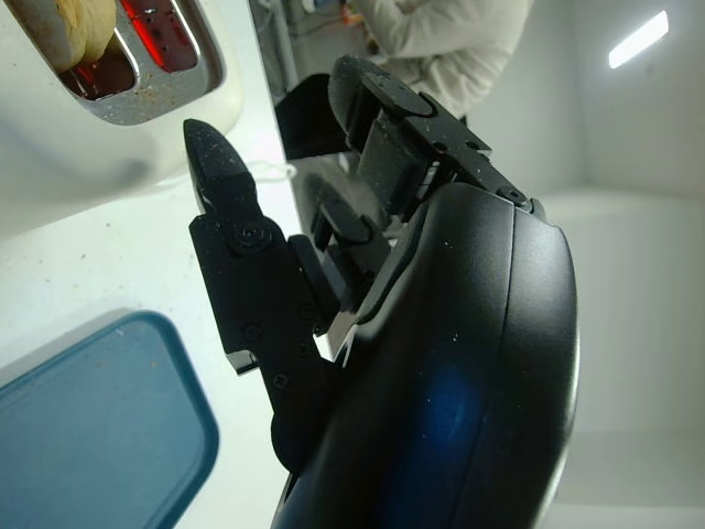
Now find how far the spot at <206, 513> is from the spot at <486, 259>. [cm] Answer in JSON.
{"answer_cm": 36.2}
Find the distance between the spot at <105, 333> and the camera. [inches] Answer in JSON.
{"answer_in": 9.3}
